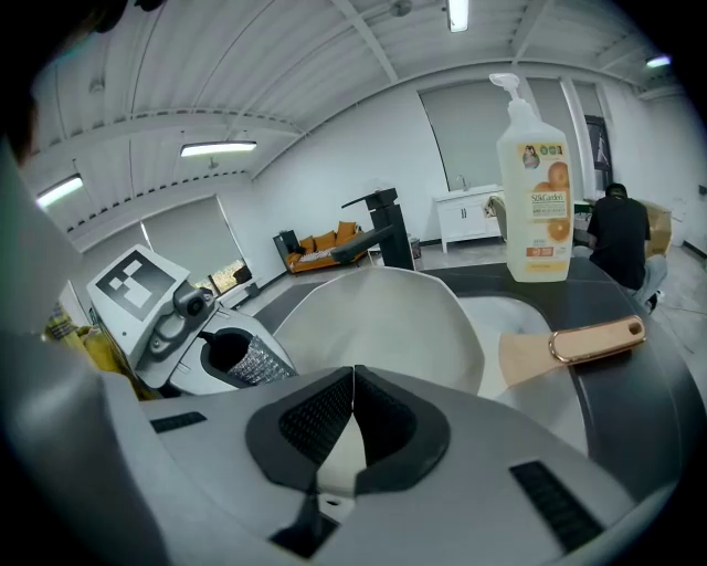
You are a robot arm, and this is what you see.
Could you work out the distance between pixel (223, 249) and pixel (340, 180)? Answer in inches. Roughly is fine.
My estimate is 113 in.

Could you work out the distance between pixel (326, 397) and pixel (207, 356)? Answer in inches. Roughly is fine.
My estimate is 5 in.

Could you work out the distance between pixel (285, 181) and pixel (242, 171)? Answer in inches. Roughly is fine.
My estimate is 49 in.

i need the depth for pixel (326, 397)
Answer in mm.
Close to 74 mm.

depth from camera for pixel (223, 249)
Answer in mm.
That's 3058 mm.

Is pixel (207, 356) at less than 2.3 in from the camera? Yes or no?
No.

